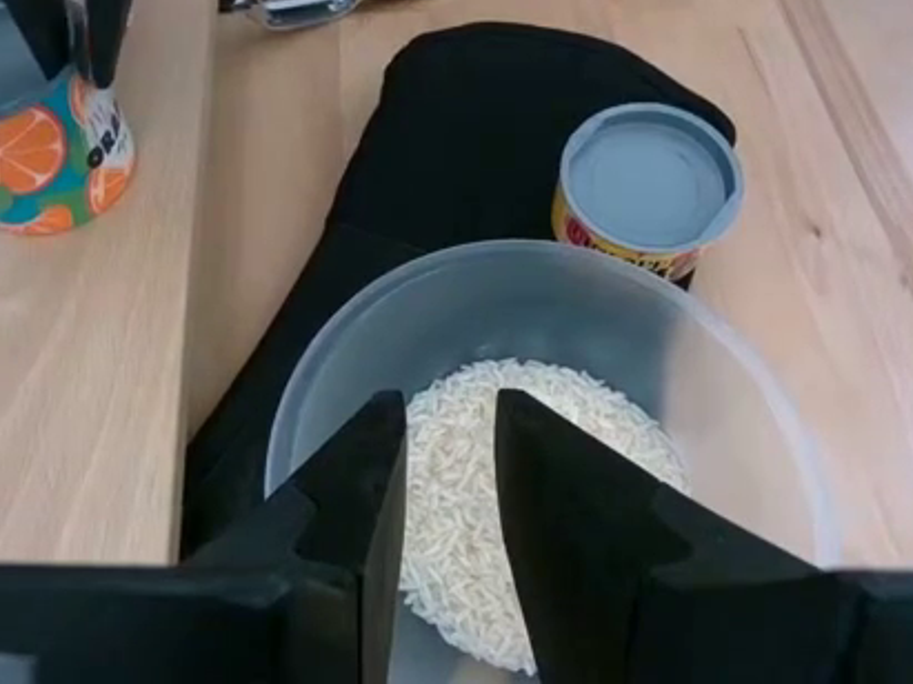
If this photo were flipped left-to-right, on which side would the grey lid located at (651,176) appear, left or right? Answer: left
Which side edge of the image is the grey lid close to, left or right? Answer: right
